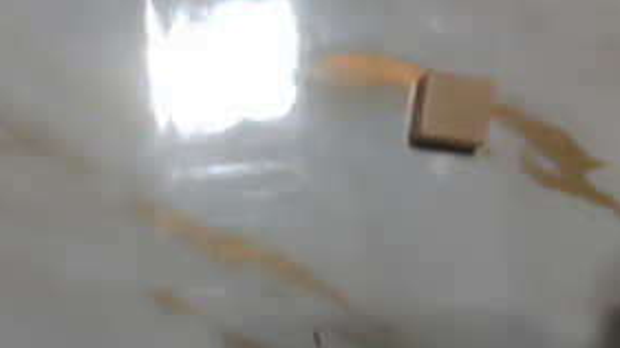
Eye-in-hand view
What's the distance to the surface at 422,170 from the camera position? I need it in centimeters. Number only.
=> 30.9
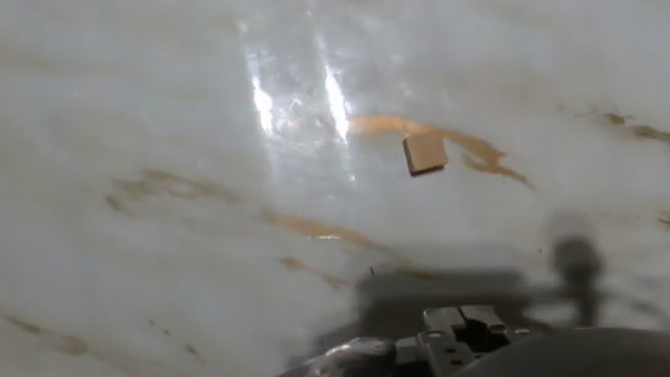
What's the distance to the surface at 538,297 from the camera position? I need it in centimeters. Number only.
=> 31.9
